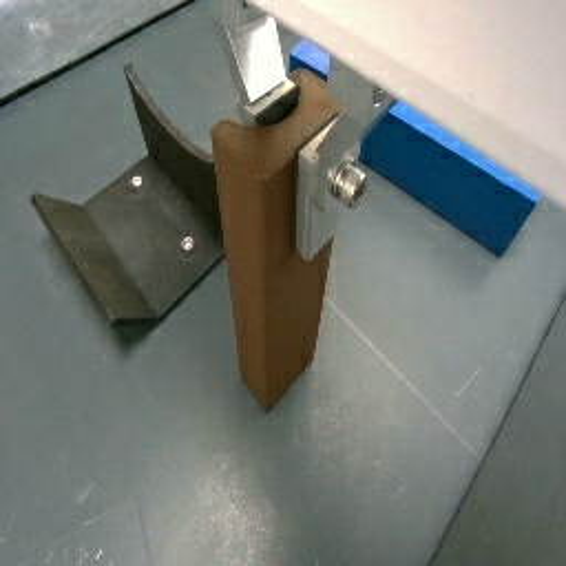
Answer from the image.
If I'm looking through this camera, how far away is pixel <505, 242>? (in mm) Number only.
Answer: 273
So is pixel <244, 454> further from the camera than 100 mm, would you say?
Answer: Yes
closer to camera: pixel <122, 317> or pixel <376, 242>?
Answer: pixel <122, 317>
